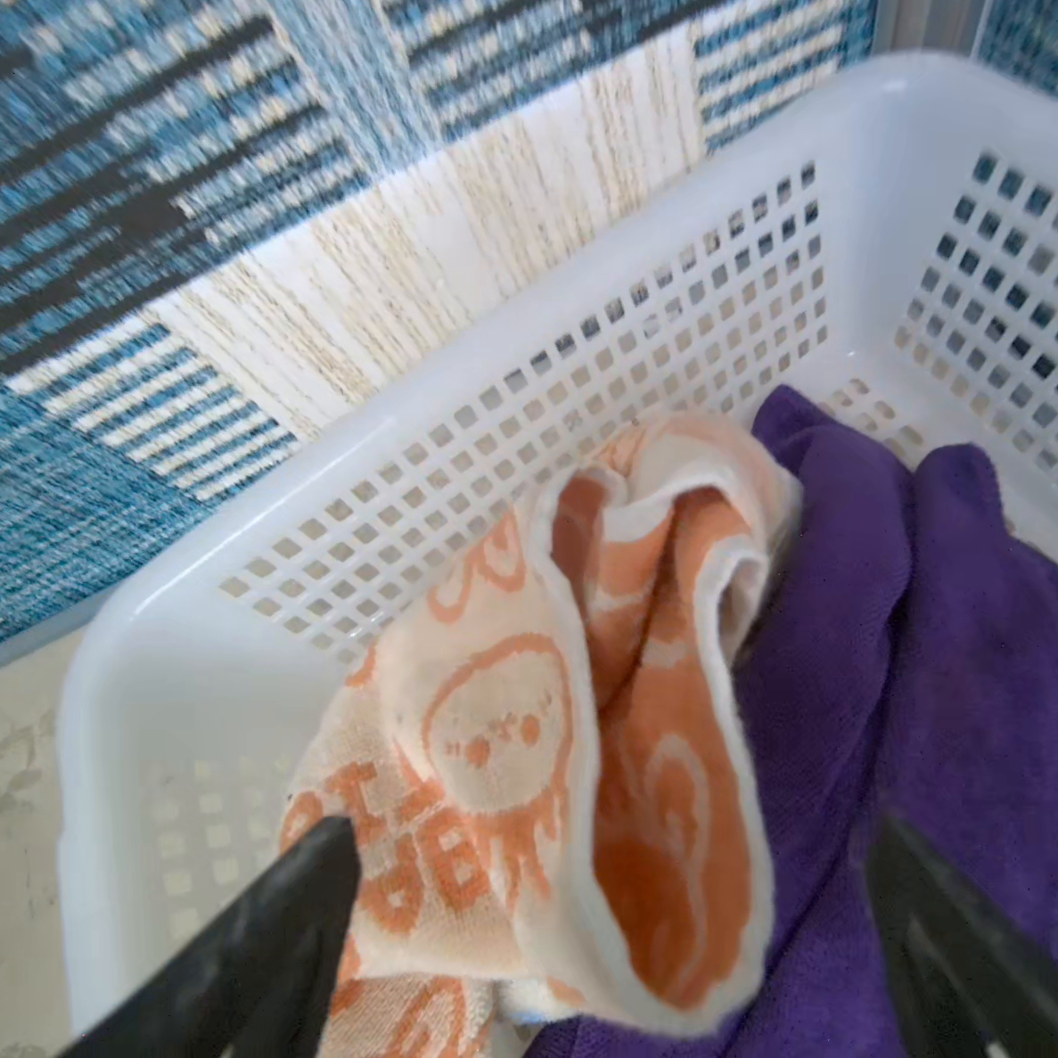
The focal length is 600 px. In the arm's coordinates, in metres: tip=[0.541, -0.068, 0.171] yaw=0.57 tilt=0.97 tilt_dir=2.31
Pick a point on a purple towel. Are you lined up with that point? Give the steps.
Purple towel: pixel (953, 695)
Where the gripper would land if it went straight down: (637, 857)
Offset right in the picture ≈ 0.073 m
Offset up in the picture ≈ 0.033 m
Picture right, in the arm's axes = (cos(yaw), sin(yaw)) = (cos(0.57), sin(0.57)) = (0.842, 0.540)
Picture up, in the arm's axes = (-sin(yaw), cos(yaw)) = (-0.540, 0.842)
Move = offset right × picture right + offset up × picture up = 0.073 × (0.842, 0.540) + 0.033 × (-0.540, 0.842) = (0.044, 0.067) m
New position = tip + move = (0.541, -0.068) + (0.044, 0.067) = (0.585, -0.001) m
Length of the move = √(0.044² + 0.067²) = 0.080 m
Lined up (within 0.02 m)? 0.080 ≥ 0.02, so no
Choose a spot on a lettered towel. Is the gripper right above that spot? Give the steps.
Lettered towel: pixel (525, 755)
Where the gripper would land if it went straight down: (637, 857)
Offset right in the picture ≈ -0.031 m
Offset up in the picture ≈ 0.021 m
Picture right, in the arm's axes = (cos(yaw), sin(yaw)) = (cos(0.57), sin(0.57)) = (0.842, 0.540)
Picture up, in the arm's axes = (-sin(yaw), cos(yaw)) = (-0.540, 0.842)
Move = offset right × picture right + offset up × picture up = -0.031 × (0.842, 0.540) + 0.021 × (-0.540, 0.842) = (-0.037, 0.001) m
New position = tip + move = (0.541, -0.068) + (-0.037, 0.001) = (0.504, -0.067) m
Length of the move = √((-0.037)² + 0.001²) = 0.037 m
Lined up (within 0.02 m)? 0.037 ≥ 0.02, so no
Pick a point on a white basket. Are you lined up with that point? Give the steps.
White basket: pixel (953, 258)
Where the gripper would land if it went straight down: (637, 857)
Offset right in the picture ≈ 0.114 m
Offset up in the picture ≈ 0.183 m
Picture right, in the arm's axes = (cos(yaw), sin(yaw)) = (cos(0.57), sin(0.57)) = (0.842, 0.540)
Picture up, in the arm's axes = (-sin(yaw), cos(yaw)) = (-0.540, 0.842)
Move = offset right × picture right + offset up × picture up = 0.114 × (0.842, 0.540) + 0.183 × (-0.540, 0.842) = (-0.003, 0.216) m
New position = tip + move = (0.541, -0.068) + (-0.003, 0.216) = (0.538, 0.148) m
Length of the move = √((-0.003)² + 0.216²) = 0.216 m
Lined up (within 0.02 m)? 0.216 ≥ 0.02, so no
